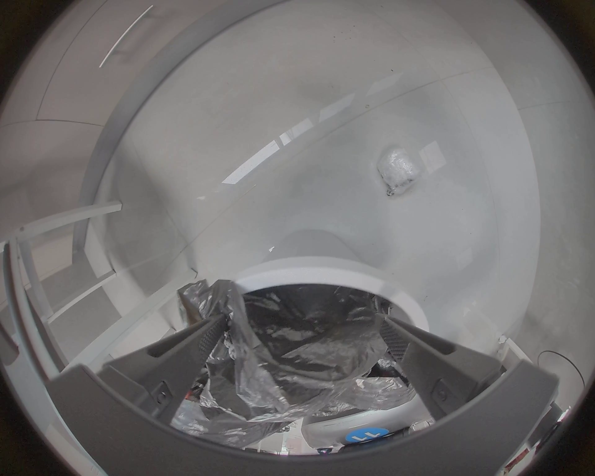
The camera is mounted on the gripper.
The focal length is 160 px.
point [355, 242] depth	339 mm
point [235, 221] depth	336 mm
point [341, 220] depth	328 mm
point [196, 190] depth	321 mm
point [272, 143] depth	289 mm
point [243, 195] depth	319 mm
